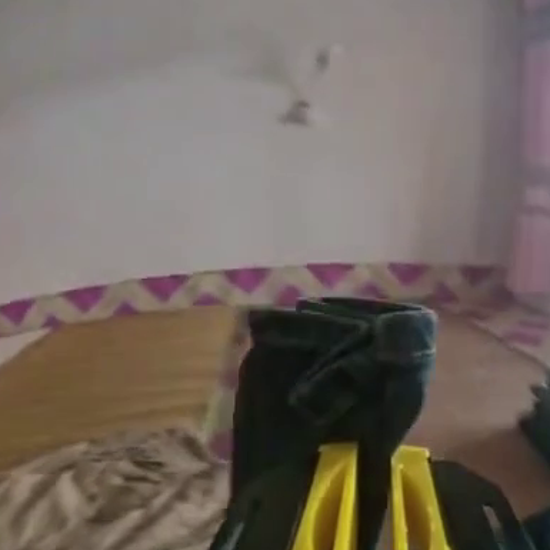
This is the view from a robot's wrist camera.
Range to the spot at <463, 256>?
Approx. 2.14 m
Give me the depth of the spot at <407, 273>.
Approx. 2.14 m
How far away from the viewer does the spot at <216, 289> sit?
Approx. 2.10 m
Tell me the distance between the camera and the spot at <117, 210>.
Approx. 2.02 m
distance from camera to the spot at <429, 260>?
Approx. 2.13 m
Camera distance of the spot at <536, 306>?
Approx. 1.89 m
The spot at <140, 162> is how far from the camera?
Approx. 1.99 m
